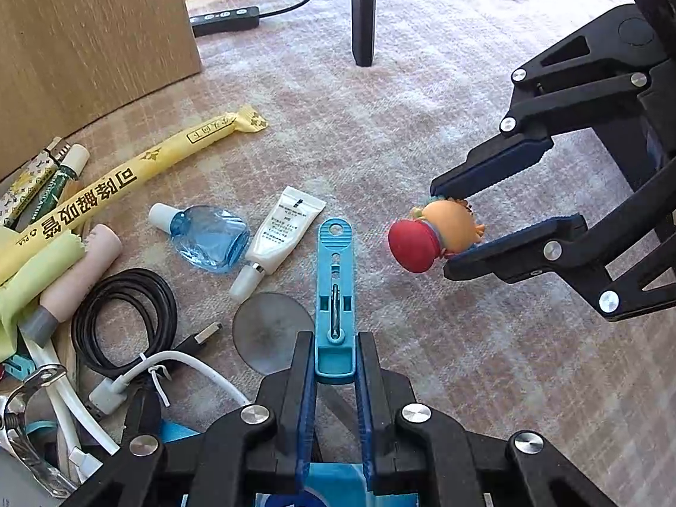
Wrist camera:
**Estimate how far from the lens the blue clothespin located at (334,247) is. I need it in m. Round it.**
The camera is 0.12 m from the blue clothespin located at (334,247).

